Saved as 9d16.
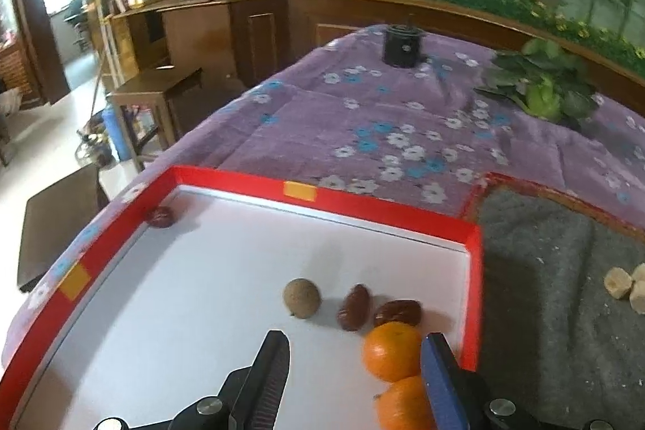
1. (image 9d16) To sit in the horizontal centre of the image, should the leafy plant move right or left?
left
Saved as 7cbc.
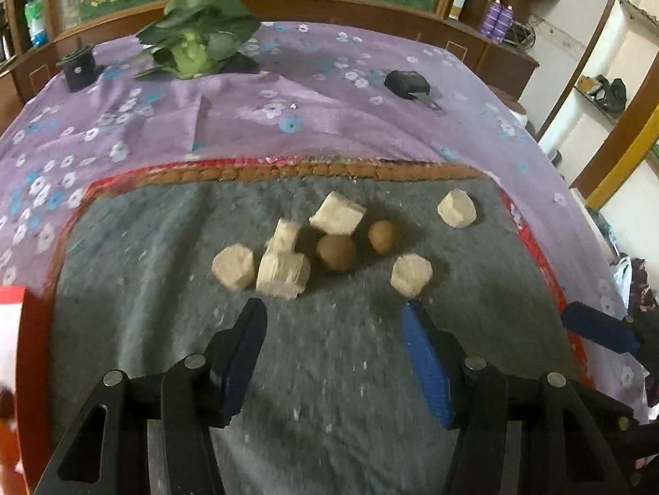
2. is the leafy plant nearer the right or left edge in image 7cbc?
left
